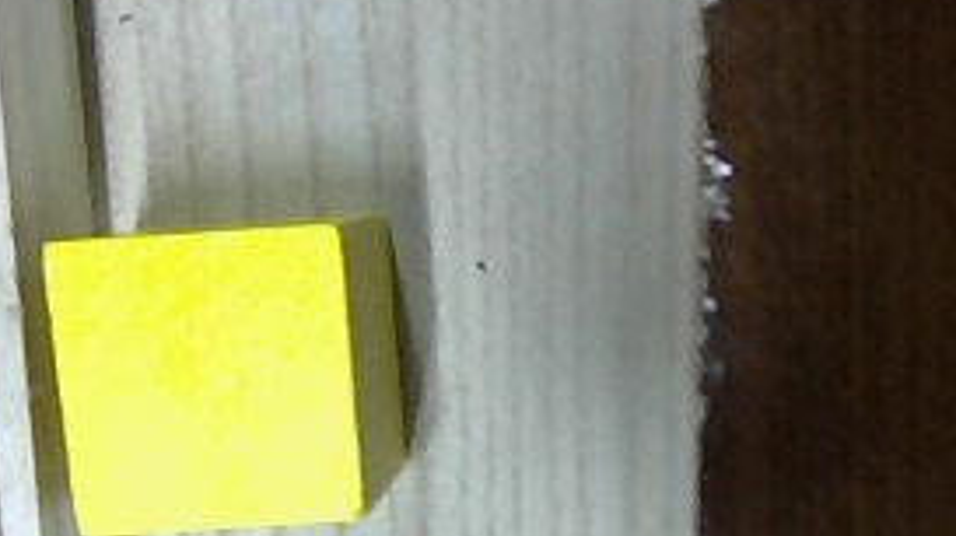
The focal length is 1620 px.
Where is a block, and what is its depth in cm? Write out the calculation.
Location: (225, 355)
Endpoints: (215, 232), (237, 526)
Apparent size = √((237 - 215)² + (526 - 232)²) = 295 px
Actual size ≈ 4.9 cm
Distance from the camera = focal length · actual size / apparent size = 1620 · 4.9 / 295 = 26.9 cm
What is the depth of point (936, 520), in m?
0.232
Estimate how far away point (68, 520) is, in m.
0.297
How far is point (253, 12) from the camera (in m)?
0.303
